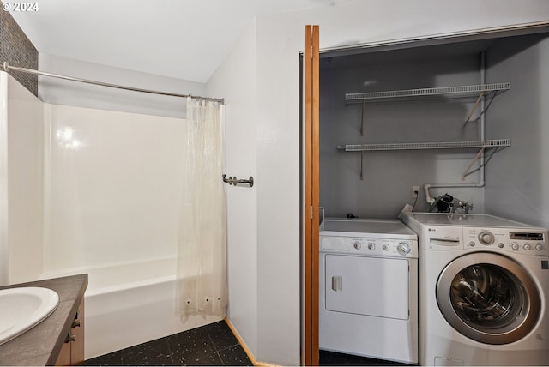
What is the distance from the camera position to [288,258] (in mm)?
1524

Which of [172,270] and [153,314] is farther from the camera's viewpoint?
[172,270]

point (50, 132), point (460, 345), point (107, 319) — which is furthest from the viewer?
point (50, 132)

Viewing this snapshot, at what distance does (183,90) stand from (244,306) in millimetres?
2312

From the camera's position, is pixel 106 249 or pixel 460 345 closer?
pixel 460 345

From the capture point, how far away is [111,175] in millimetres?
2285

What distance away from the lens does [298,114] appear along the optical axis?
4.88 feet

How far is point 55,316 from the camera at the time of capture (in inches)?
33.8

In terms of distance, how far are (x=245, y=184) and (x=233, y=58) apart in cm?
109

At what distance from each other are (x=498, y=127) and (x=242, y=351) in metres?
2.77

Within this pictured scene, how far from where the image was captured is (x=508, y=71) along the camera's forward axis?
1795 mm

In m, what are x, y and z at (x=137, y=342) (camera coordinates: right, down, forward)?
(-1.08, 1.25, 1.81)

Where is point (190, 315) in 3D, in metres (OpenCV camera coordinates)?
(-0.74, 1.16, 2.02)

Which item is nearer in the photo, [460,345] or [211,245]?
[460,345]

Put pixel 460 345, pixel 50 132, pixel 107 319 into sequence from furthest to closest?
pixel 50 132
pixel 107 319
pixel 460 345

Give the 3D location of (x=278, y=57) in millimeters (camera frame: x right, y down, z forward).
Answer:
(25, -834, 1511)

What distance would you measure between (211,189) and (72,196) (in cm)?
130

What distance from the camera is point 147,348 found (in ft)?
5.79

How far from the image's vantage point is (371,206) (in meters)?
2.31

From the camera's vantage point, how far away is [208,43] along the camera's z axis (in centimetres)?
189

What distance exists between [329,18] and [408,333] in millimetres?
2138

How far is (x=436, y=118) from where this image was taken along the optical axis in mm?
2215

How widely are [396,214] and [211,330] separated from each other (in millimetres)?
2027
